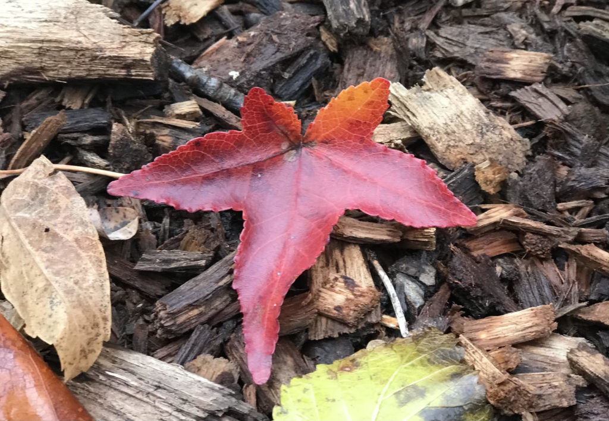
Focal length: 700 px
Report the depth value at the thin twig near (391,294).
A. 11.5 centimetres B. 21.7 centimetres
Answer: B
Report the depth value at the rotting wood piece near (457,123).
A. 24.2 centimetres B. 12.7 centimetres C. 6.6 centimetres D. 46.3 centimetres
Answer: A
Report the depth value at the point at (128,330).
A. 9.7 centimetres B. 14.2 centimetres C. 6.7 centimetres D. 20.8 centimetres
Answer: D
